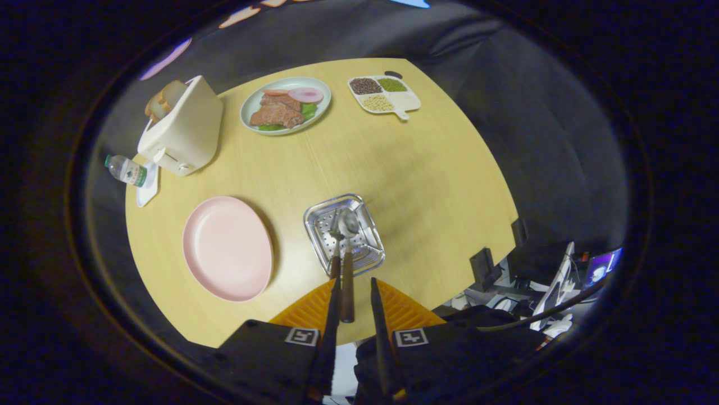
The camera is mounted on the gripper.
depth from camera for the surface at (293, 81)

About 33.1cm.

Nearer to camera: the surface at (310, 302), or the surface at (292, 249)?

The surface at (310, 302).

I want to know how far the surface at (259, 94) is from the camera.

About 30.6cm.

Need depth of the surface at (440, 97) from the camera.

About 43.7cm.

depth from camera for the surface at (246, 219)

About 28.2cm.

